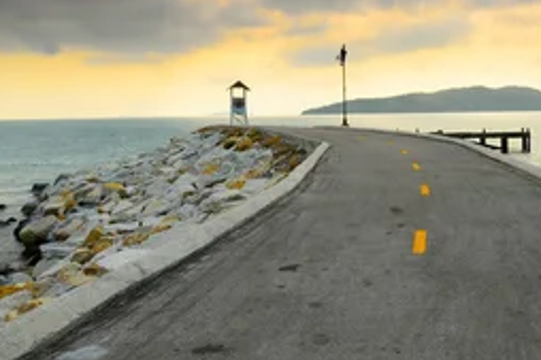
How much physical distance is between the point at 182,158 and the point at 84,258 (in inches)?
965

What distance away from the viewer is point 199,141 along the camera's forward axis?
51.8 m

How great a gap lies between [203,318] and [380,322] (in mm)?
1819

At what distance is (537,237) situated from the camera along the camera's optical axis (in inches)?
385

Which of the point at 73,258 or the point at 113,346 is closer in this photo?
the point at 113,346

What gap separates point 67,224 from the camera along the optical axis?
26.9 metres

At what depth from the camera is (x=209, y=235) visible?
10702mm

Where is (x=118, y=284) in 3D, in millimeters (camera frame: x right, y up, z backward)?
(-1672, -1179, -8155)

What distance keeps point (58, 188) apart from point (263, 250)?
113ft

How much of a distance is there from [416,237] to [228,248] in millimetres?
2899

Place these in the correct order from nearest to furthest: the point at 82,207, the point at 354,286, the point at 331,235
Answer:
the point at 354,286
the point at 331,235
the point at 82,207

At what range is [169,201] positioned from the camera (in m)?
23.2

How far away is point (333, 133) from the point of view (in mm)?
43401

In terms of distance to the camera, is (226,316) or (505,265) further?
(505,265)

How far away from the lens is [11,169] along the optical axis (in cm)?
7537

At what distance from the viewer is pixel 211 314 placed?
709 cm

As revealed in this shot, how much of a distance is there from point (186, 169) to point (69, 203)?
5.49 m

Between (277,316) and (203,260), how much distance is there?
2.83 m

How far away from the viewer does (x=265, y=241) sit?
1047 cm

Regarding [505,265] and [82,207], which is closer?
[505,265]

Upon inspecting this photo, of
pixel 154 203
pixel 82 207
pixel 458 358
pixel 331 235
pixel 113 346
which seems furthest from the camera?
pixel 82 207

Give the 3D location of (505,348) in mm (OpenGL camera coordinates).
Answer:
(2065, -1487, -5478)

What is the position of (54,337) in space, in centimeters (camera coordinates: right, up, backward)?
(-192, -143, -672)
